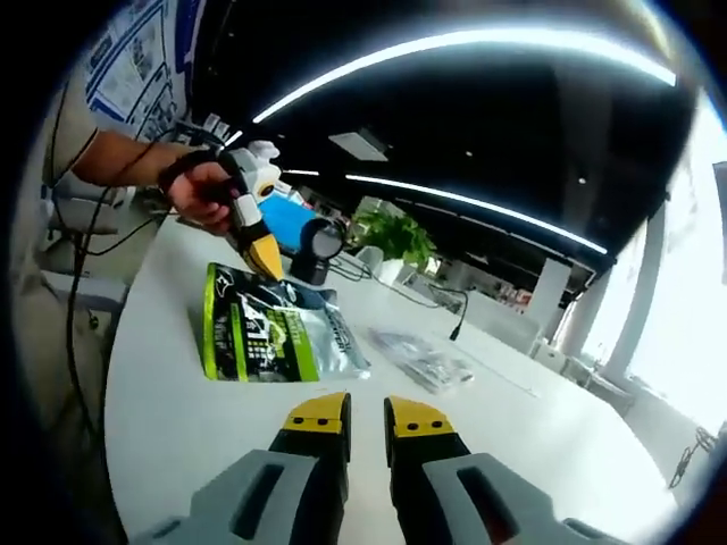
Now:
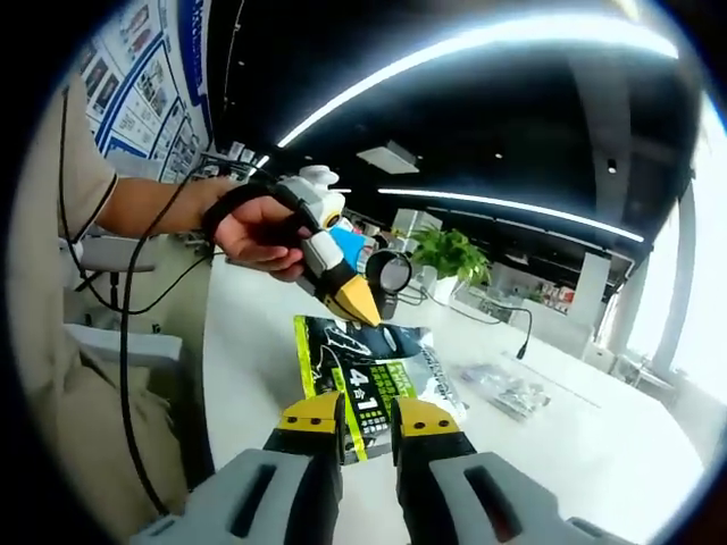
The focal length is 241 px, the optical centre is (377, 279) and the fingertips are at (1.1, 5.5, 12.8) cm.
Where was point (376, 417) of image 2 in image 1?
[263, 347]
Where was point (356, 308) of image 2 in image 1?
[262, 261]
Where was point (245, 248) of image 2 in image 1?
[191, 204]
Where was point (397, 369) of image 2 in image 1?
[293, 316]
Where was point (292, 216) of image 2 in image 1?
[229, 179]
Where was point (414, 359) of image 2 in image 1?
[313, 312]
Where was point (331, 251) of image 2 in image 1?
[251, 210]
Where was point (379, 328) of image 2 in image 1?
[283, 283]
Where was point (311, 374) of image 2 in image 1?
[212, 305]
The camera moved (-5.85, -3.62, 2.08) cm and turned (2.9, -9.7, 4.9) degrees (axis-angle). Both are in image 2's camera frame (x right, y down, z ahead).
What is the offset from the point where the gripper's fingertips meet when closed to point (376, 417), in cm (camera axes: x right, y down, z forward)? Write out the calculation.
Same point in image 1: (263, 347)
Lens distortion: too large to triangulate
Depth ~ 15.2 cm
Right of the camera ~ -0.1 cm
Down from the camera ~ 9.8 cm
Offset = (right, down, depth) - fingertips = (-0.1, 9.8, 15.2) - (1.1, 5.5, 12.8) = (-1.2, 4.3, 2.4) cm
If I closed now, would that point be between the fingertips? no
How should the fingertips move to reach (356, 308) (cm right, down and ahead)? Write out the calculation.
Same point in image 1: (262, 261)
Lens distortion: too large to triangulate
Depth ~ 20.9 cm
Right of the camera = (x - centre x) * depth / focal length = (356 - 377) * 20.9 / 241 = -1.8 cm
Down from the camera = (y - centre y) * depth / focal length = (308 - 279) * 20.9 / 241 = 2.5 cm
Offset = (right, down, depth) - fingertips = (-1.8, 2.5, 20.9) - (1.1, 5.5, 12.8) = (-2.9, -3.0, 8.1) cm
If I closed now, would that point be between the fingertips? no
